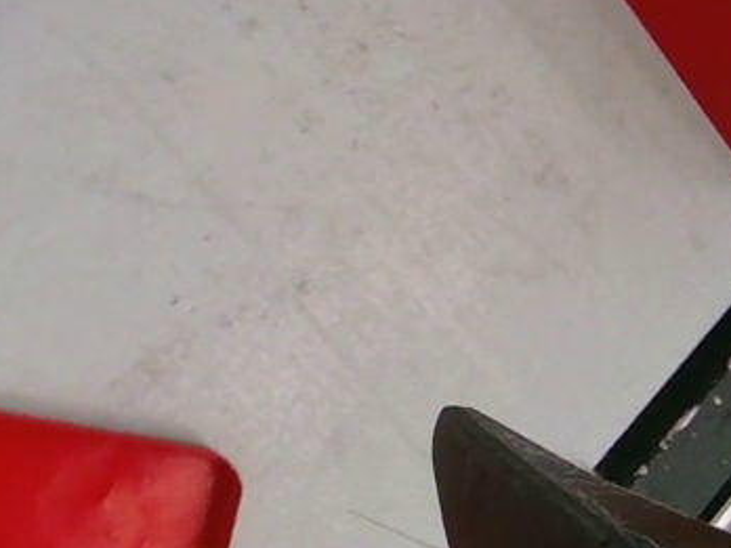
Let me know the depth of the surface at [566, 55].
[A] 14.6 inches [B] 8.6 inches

A

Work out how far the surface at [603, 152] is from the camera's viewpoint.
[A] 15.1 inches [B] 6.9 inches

A

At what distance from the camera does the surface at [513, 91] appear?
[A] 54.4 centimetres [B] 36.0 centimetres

B

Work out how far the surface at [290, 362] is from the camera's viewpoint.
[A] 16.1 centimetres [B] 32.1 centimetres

B

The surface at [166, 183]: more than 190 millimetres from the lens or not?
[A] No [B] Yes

B

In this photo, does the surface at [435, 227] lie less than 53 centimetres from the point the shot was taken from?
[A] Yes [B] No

A

